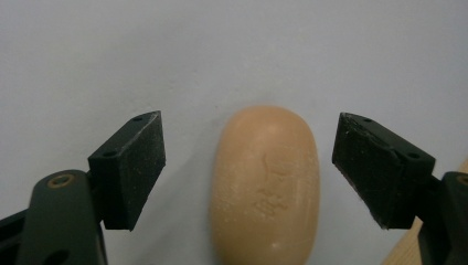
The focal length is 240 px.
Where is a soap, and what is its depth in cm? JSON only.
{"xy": [265, 189], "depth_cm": 11.5}
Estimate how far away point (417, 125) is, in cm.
16.4
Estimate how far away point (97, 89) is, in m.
0.151
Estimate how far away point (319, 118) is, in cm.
15.9
